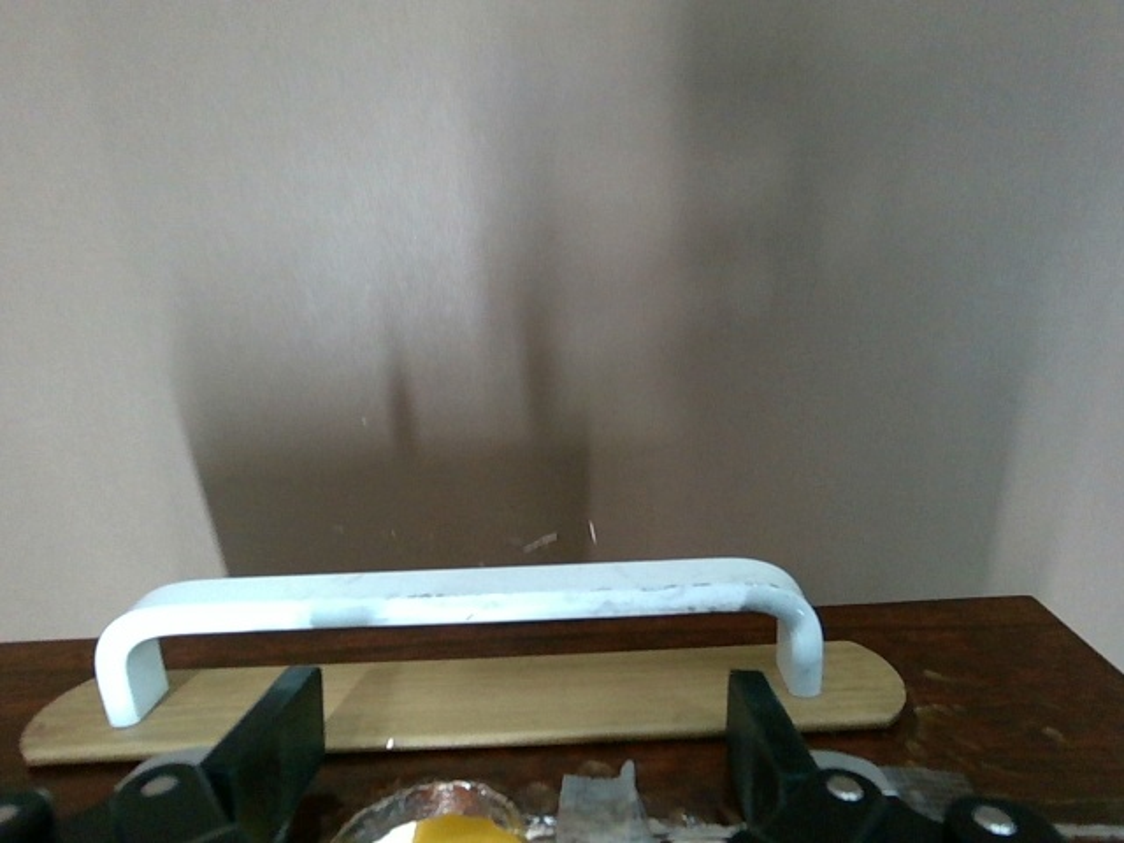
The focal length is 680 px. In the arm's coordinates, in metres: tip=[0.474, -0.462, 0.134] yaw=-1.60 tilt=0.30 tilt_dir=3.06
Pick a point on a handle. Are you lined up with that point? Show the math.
Handle: pixel (459, 599)
Where the gripper would land: (547, 446)
Offset right in the image ≈ -0.014 m
Offset up in the image ≈ 0.024 m, ignoring height (the point only appears below the landing spot because of the viewpoint)
Image right, in the arm's axes = (cos(yaw), sin(yaw)) = (cos(-1.60), sin(-1.60)) = (-0.029, -1.000)
Image up, in the arm's axes = (-sin(yaw), cos(yaw)) = (1.000, -0.029)
Move = offset right * image right + offset up * image up = -0.014 * (-0.029, -1.000) + 0.024 * (1.000, -0.029) = (0.024, 0.013) m
New position = tip + move = (0.474, -0.462) + (0.024, 0.013) = (0.498, -0.449) m
Length of the move = sqrt(0.024^2 + 0.013^2) = 0.027 m
Lined up (within 0.02 m)? 0.027 >= 0.02, so no
